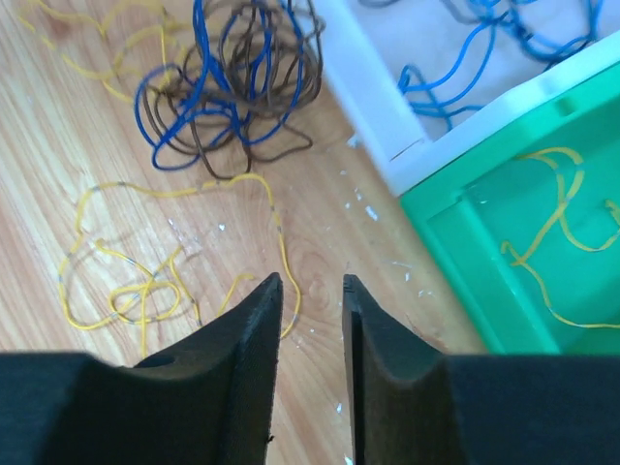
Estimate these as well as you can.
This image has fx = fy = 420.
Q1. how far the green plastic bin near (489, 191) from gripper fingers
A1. About 4.9 in.

